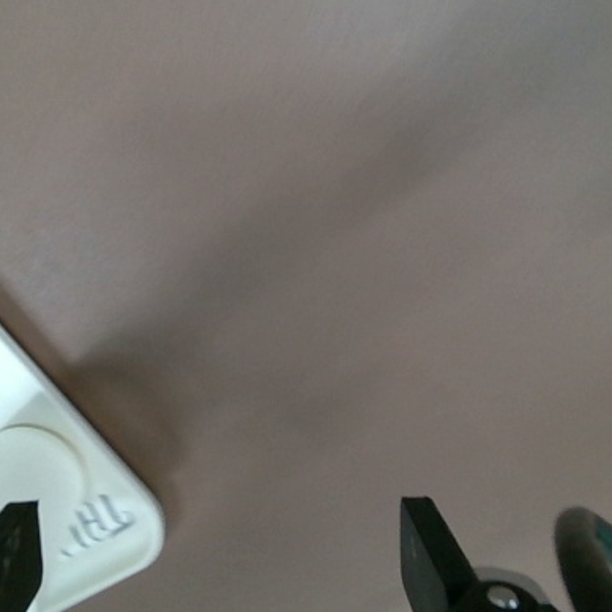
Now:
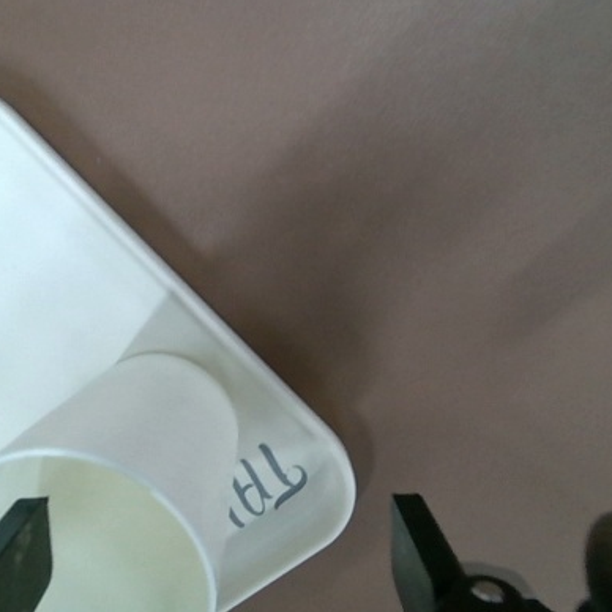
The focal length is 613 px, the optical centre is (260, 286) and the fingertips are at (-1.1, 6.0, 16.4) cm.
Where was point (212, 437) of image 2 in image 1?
[62, 488]
